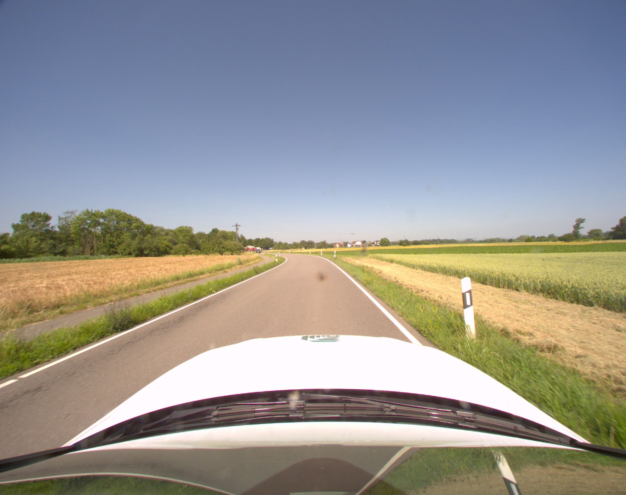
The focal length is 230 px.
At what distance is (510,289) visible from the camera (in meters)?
10.2

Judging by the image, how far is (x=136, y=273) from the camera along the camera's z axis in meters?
16.2

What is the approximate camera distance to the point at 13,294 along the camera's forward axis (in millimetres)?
8844

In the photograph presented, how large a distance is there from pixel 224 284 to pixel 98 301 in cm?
448

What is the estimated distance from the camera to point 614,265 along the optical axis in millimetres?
15520

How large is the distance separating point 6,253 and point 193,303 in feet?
295

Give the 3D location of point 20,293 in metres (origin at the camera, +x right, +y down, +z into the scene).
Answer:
(-11.91, 1.85, 9.39)

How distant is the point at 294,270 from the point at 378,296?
10254 mm

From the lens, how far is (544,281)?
30.5 ft

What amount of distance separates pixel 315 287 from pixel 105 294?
907 cm

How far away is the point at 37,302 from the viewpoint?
7.88 metres

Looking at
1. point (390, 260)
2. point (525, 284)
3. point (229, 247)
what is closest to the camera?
point (525, 284)

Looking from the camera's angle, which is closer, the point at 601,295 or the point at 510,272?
the point at 601,295

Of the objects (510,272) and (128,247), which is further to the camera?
(128,247)

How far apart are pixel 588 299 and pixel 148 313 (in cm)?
1326

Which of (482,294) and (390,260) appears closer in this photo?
(482,294)

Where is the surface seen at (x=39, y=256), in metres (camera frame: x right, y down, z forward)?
(-75.01, 2.75, 63.25)

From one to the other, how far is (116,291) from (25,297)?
295 centimetres

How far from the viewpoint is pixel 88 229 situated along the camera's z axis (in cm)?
7814

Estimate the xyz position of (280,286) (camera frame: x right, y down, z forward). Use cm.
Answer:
(-155, 164, 971)

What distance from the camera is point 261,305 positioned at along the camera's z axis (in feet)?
20.8

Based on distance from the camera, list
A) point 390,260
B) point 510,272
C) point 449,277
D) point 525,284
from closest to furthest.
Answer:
point 525,284 < point 510,272 < point 449,277 < point 390,260

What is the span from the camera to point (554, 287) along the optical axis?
28.9ft
